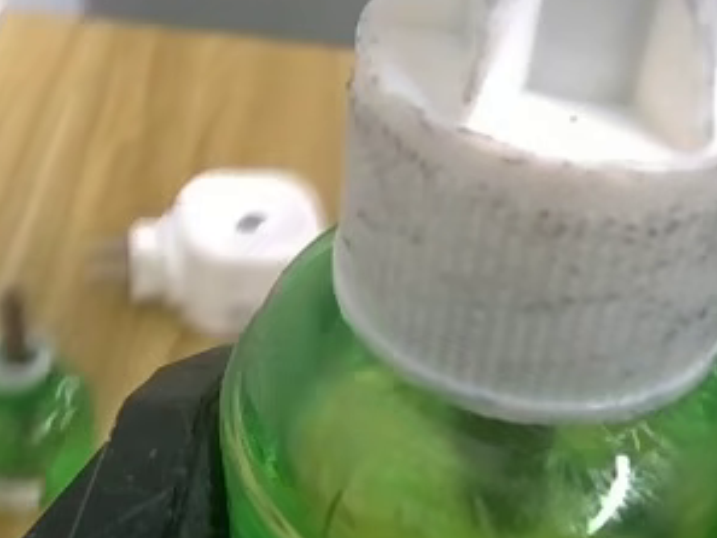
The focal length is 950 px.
Question: If I'm looking through this camera, how far away is the spot at pixel (269, 399)? Answer in a sentence.
Answer: Its depth is about 3 in.

Question: Estimate the distance from the camera to the spot at pixel (228, 218). Answer in a sentence.
Answer: It's roughly 14 in from the lens.

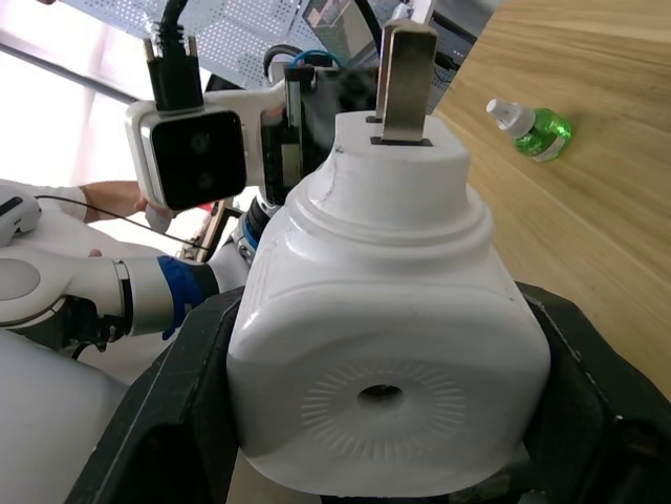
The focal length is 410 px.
Question: If I'm looking through this camera, how far away is the spot at pixel (618, 290)? Answer in a sentence.
Answer: Its depth is about 11 in.

Question: Estimate the distance from the camera to the spot at pixel (474, 421). Answer in a sentence.
Answer: It's roughly 3 in from the lens.

